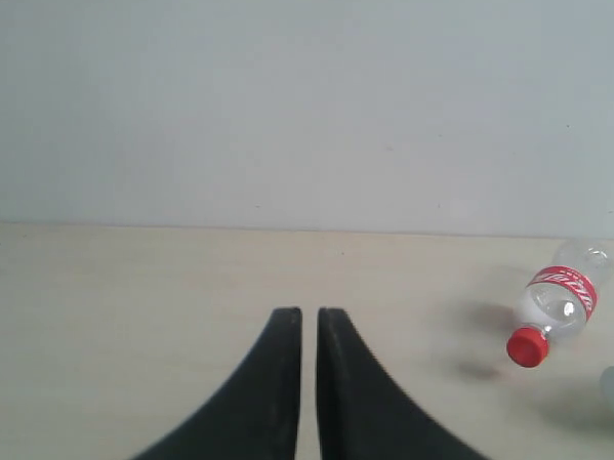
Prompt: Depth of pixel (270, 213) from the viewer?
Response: 694 millimetres from the camera.

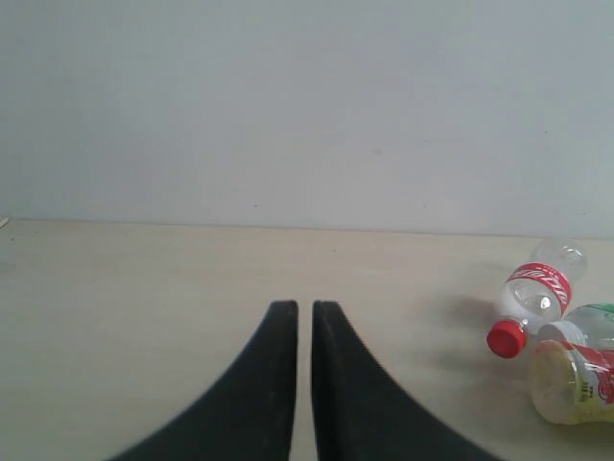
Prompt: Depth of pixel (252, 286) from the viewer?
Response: 558 millimetres from the camera.

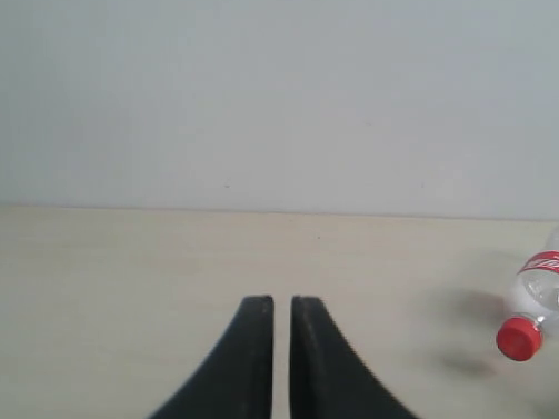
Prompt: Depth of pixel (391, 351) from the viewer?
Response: 472 millimetres from the camera.

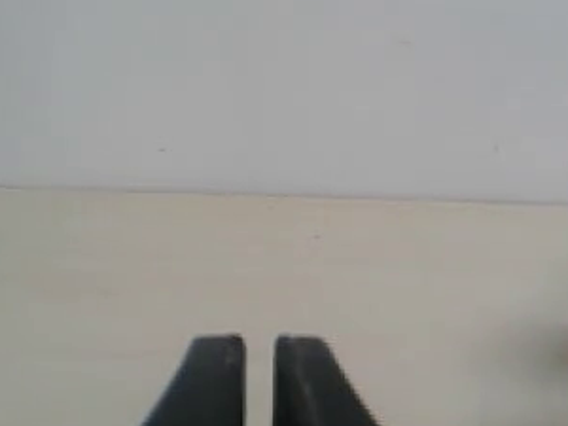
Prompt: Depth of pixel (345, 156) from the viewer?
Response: 693 millimetres from the camera.

